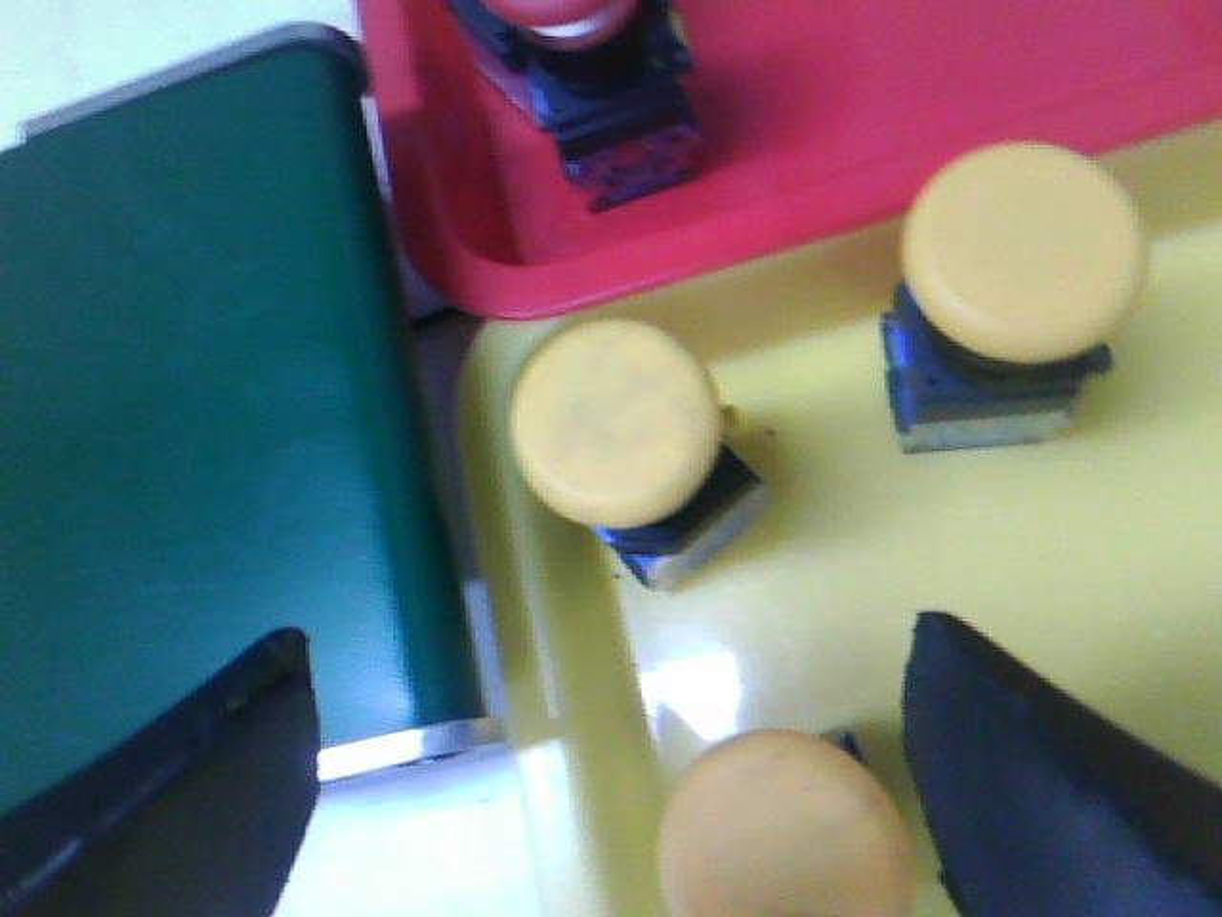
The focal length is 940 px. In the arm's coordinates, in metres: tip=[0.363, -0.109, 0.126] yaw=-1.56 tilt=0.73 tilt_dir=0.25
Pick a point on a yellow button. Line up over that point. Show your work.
Yellow button: at (1024, 239)
Spot straight below the gripper: (730, 733)
Offset right in the image: about 0.063 m
Offset up in the image: about 0.074 m
Image right, in the arm's axes = (cos(yaw), sin(yaw)) = (cos(-1.56), sin(-1.56)) = (0.011, -1.000)
Image up, in the arm's axes = (-sin(yaw), cos(yaw)) = (1.000, 0.011)
Move = offset right * image right + offset up * image up = 0.063 * (0.011, -1.000) + 0.074 * (1.000, 0.011) = (0.075, -0.062) m
Goal = tip + move = (0.363, -0.109) + (0.075, -0.062) = (0.438, -0.171) m
Length of the move = sqrt(0.075^2 + (-0.062)^2) = 0.097 m
Already lined up (within 0.02 m)? 0.097 >= 0.02, so no
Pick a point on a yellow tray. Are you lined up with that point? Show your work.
Yellow tray: at (1075, 545)
Spot straight below the gripper: (730, 733)
Offset right in the image: about 0.080 m
Offset up in the image: about 0.039 m
Image right, in the arm's axes = (cos(yaw), sin(yaw)) = (cos(-1.56), sin(-1.56)) = (0.011, -1.000)
Image up, in the arm's axes = (-sin(yaw), cos(yaw)) = (1.000, 0.011)
Move = offset right * image right + offset up * image up = 0.080 * (0.011, -1.000) + 0.039 * (1.000, 0.011) = (0.040, -0.080) m
Goal = tip + move = (0.363, -0.109) + (0.040, -0.080) = (0.403, -0.189) m
Length of the move = sqrt(0.040^2 + (-0.080)^2) = 0.089 m
Lined up (within 0.02 m)? 0.089 >= 0.02, so no
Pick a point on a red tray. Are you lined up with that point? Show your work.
Red tray: at (833, 104)
Spot straight below the gripper: (730, 733)
Offset right in the image: about 0.039 m
Offset up in the image: about 0.164 m
Image right, in the arm's axes = (cos(yaw), sin(yaw)) = (cos(-1.56), sin(-1.56)) = (0.011, -1.000)
Image up, in the arm's axes = (-sin(yaw), cos(yaw)) = (1.000, 0.011)
Move = offset right * image right + offset up * image up = 0.039 * (0.011, -1.000) + 0.164 * (1.000, 0.011) = (0.164, -0.037) m
Goal = tip + move = (0.363, -0.109) + (0.164, -0.037) = (0.527, -0.146) m
Length of the move = sqrt(0.164^2 + (-0.037)^2) = 0.168 m
Lined up (within 0.02 m)? 0.168 >= 0.02, so no
